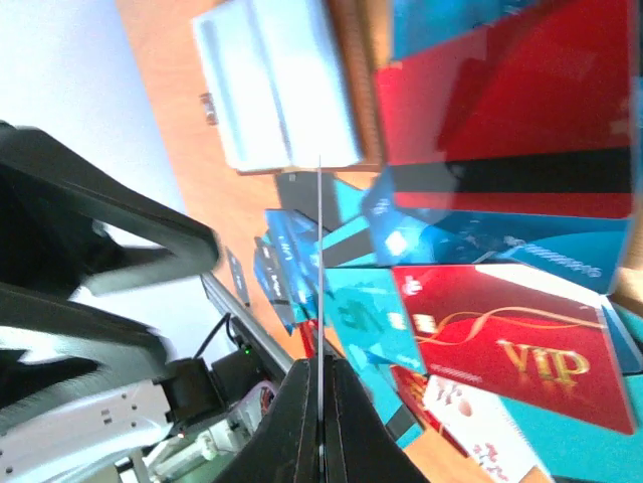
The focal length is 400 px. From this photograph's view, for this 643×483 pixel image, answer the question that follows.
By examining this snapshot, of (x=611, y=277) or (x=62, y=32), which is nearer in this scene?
(x=611, y=277)

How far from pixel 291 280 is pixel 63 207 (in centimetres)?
21.7

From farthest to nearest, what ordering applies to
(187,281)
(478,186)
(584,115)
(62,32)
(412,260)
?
(187,281) > (62,32) > (412,260) > (478,186) > (584,115)

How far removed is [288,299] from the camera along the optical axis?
362 mm

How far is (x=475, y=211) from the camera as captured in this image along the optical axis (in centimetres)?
13.1

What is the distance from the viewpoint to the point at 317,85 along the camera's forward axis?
179 millimetres

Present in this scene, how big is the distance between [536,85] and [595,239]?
4.3cm

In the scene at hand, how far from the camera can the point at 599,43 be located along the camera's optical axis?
3.43 inches

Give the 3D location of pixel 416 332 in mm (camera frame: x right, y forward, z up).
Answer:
(45, 184, -44)

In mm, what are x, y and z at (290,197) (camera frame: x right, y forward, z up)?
(-19, 277, 28)

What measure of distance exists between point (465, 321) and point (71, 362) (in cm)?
13.4

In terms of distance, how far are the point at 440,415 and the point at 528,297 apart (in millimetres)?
106

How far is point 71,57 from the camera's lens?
612mm

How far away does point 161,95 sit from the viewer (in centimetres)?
52.7

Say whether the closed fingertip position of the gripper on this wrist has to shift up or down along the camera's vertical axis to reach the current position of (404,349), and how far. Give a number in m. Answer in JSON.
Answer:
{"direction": "down", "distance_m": 0.022}

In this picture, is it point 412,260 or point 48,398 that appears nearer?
point 48,398

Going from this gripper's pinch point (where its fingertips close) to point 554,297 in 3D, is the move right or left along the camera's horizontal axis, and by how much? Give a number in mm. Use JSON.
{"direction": "right", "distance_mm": 70}

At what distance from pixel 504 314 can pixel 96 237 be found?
0.495 ft

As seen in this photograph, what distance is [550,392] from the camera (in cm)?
13.1

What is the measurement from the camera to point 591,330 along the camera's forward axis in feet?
0.36

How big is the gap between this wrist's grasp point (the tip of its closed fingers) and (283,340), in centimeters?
35.3

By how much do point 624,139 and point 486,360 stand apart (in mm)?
93

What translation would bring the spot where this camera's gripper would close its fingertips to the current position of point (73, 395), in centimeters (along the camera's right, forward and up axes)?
(-6.9, 1.4, -1.0)

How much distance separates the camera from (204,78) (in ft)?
1.15

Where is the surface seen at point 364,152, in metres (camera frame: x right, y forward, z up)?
(0.020, 0.174, 0.038)

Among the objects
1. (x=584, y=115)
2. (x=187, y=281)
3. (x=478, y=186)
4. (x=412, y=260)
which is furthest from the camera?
(x=187, y=281)

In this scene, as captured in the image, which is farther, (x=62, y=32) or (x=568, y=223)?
(x=62, y=32)
